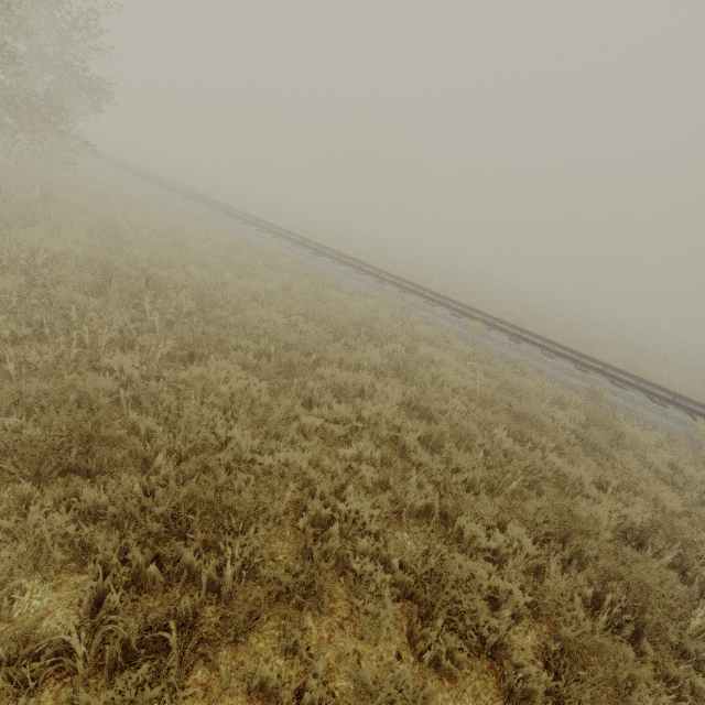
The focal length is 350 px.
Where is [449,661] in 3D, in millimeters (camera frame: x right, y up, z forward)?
(768, -2435, 2777)

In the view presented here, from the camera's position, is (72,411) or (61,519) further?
(72,411)

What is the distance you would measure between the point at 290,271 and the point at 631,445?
10.6 metres

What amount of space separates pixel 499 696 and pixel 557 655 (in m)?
0.69

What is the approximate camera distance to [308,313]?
9.37 meters

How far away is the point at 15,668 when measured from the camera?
6.73ft

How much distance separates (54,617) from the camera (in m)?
2.51

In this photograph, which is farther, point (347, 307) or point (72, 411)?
point (347, 307)

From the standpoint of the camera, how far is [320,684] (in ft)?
8.07

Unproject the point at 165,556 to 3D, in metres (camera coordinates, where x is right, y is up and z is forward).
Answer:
(-1.55, -1.69, 2.92)

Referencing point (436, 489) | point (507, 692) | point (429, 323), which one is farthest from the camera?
point (429, 323)

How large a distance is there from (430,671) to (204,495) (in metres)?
2.41

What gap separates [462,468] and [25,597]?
181 inches

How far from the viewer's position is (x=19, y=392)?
3.81 m

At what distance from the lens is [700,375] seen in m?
19.6

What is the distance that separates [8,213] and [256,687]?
1045cm

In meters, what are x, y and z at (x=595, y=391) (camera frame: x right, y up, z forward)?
(6.71, -1.08, 9.74)

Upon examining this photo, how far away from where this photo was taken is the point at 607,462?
691cm

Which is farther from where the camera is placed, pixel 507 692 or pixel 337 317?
pixel 337 317

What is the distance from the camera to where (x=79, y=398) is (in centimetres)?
406

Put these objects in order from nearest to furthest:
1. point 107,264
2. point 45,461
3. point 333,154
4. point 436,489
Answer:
point 45,461, point 436,489, point 107,264, point 333,154

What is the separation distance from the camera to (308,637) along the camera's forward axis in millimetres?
2887

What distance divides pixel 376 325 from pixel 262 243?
753cm
